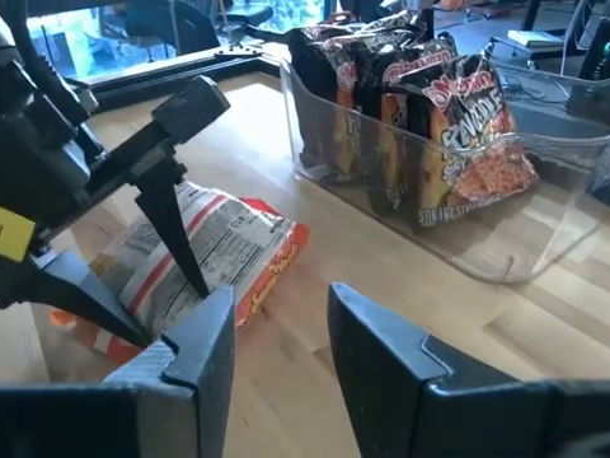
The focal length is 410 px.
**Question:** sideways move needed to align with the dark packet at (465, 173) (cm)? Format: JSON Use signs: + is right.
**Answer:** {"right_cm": 14.4}

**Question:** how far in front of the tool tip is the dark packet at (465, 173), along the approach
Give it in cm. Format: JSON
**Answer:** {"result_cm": 18.9}

